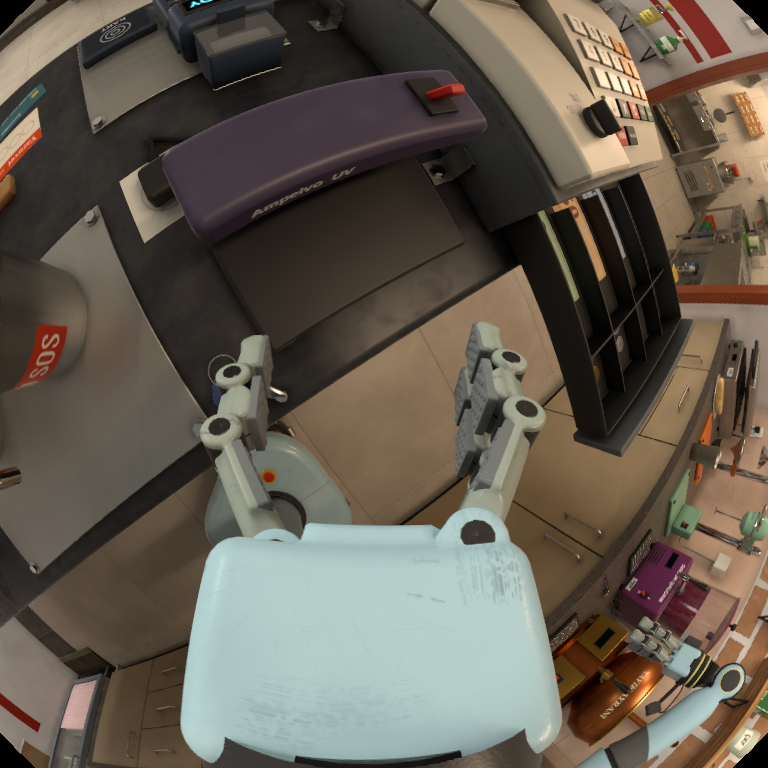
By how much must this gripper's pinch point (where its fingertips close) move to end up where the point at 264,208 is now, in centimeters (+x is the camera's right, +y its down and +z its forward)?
(-5.2, -7.7, -1.3)

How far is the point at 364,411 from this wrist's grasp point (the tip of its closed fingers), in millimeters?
1075

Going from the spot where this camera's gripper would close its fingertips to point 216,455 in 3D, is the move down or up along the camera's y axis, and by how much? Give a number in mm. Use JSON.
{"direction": "down", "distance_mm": 34}

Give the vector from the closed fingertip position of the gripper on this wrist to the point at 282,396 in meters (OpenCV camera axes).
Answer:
(-0.073, 0.021, 0.095)

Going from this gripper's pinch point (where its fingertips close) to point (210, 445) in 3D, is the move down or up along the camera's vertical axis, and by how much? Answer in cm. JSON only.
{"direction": "down", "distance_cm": 3.1}

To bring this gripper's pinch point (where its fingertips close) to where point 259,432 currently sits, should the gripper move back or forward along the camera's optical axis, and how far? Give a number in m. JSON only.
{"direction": "back", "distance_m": 0.043}

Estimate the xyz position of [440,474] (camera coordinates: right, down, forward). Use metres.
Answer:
(0.258, 0.413, 1.370)

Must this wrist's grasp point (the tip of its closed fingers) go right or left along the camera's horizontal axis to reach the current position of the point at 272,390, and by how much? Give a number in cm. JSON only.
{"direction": "left", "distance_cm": 8.1}

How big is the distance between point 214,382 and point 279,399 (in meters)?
0.06

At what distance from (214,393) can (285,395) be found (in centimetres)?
5.9

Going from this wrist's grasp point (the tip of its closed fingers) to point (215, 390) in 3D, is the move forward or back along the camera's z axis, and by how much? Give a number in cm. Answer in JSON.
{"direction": "forward", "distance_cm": 8.0}

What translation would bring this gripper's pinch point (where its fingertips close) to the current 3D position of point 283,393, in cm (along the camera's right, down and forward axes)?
(-7.2, 1.9, 9.5)

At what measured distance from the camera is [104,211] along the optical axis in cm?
16.7

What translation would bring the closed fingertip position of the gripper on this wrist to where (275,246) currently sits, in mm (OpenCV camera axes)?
(-75, -94, 68)

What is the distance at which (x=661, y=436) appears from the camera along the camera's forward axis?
2.676 feet

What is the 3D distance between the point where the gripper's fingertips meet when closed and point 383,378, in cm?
107.4

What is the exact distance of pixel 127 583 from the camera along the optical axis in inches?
36.52

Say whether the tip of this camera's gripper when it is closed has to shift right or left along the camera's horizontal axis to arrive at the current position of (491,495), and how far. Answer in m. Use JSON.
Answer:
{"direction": "right", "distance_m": 0.034}

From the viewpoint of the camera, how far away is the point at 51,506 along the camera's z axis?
0.17 m
